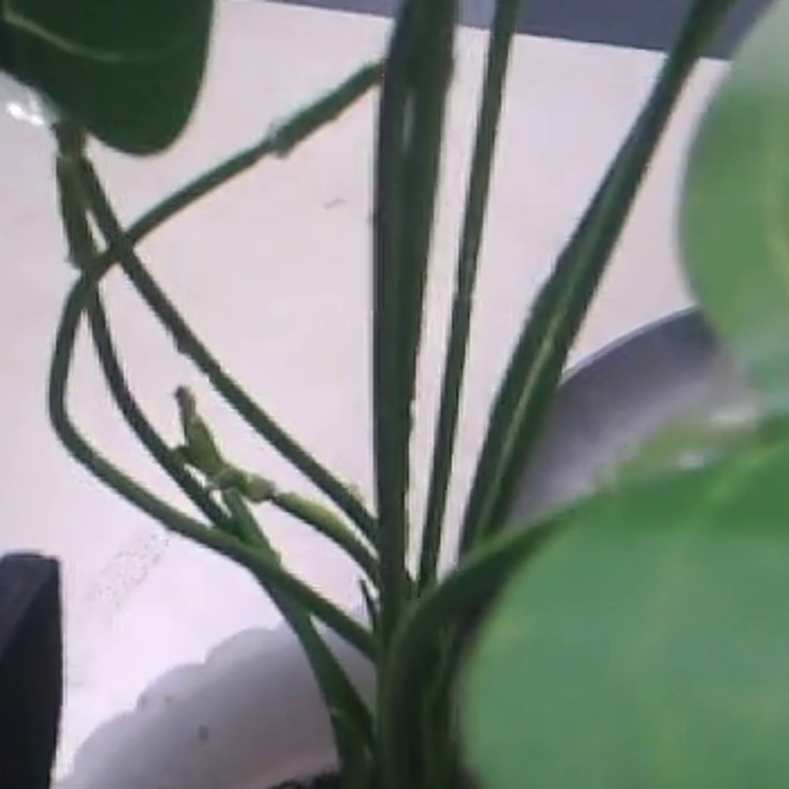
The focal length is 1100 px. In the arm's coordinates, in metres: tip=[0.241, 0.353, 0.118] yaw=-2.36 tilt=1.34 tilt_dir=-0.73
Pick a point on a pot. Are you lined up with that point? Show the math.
Pot: pixel (162, 787)
Where the gripper would land, going straight down: below the image
Offset right in the image: about -0.035 m
Offset up in the image: about 0.033 m
Image right, in the arm's axes = (cos(yaw), sin(yaw)) = (cos(-2.36), sin(-2.36)) = (-0.710, -0.704)
Image up, in the arm's axes = (-sin(yaw), cos(yaw)) = (0.704, -0.710)
Move = offset right * image right + offset up * image up = -0.035 * (-0.710, -0.704) + 0.033 * (0.704, -0.710) = (0.048, 0.001) m
Goal = tip + move = (0.241, 0.353) + (0.048, 0.001) = (0.289, 0.354) m
Distance to move = sqrt(0.048^2 + 0.001^2) = 0.048 m
Lined up (within 0.02 m)? 0.048 >= 0.02, so no
